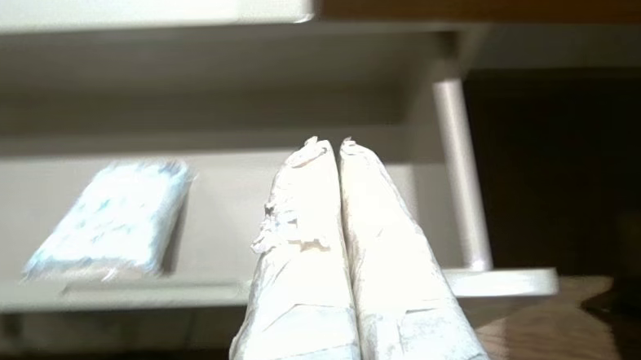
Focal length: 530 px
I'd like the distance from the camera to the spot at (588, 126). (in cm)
The depth is 112.0 centimetres.
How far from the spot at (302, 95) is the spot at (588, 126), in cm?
They're about 73.9 centimetres apart.
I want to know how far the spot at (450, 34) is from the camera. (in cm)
Somewhere near 50.6 centimetres.
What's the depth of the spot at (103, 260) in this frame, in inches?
I'd say 16.5 inches.
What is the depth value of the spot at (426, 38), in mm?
Close to 514 millimetres.
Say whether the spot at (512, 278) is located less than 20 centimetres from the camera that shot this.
no
